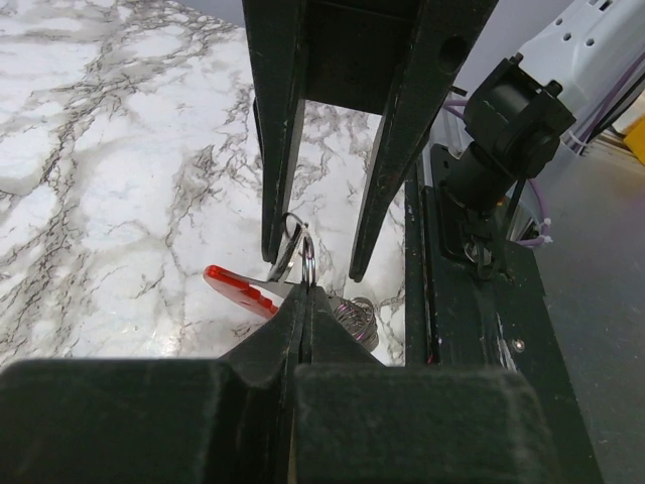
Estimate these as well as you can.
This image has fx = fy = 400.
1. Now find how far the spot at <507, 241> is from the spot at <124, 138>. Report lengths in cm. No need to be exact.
40
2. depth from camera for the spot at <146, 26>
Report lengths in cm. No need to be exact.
50
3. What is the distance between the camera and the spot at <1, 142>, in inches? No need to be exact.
12
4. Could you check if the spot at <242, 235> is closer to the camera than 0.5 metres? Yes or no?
Yes
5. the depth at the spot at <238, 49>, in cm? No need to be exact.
53
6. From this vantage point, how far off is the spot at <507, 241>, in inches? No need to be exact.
17
